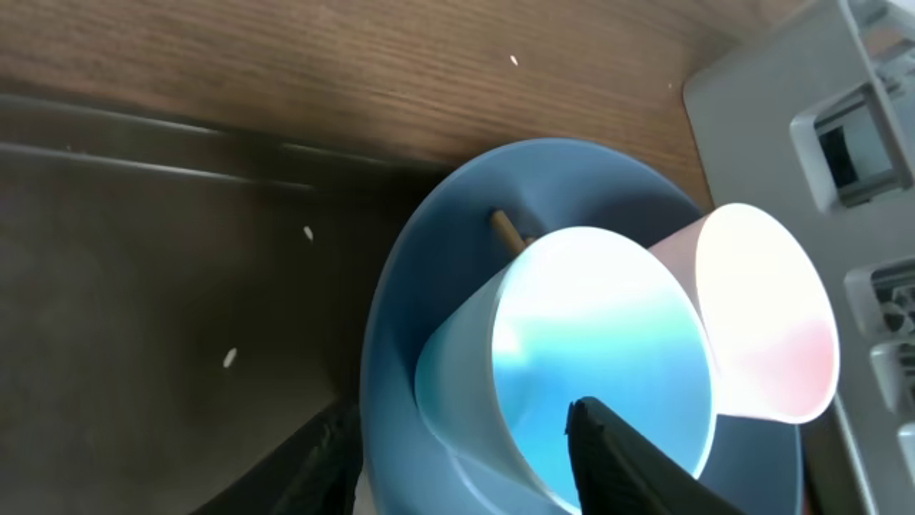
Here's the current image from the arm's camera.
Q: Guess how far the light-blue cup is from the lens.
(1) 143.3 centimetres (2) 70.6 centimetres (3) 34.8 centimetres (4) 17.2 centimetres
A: 4
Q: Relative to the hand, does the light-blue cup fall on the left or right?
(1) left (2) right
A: 2
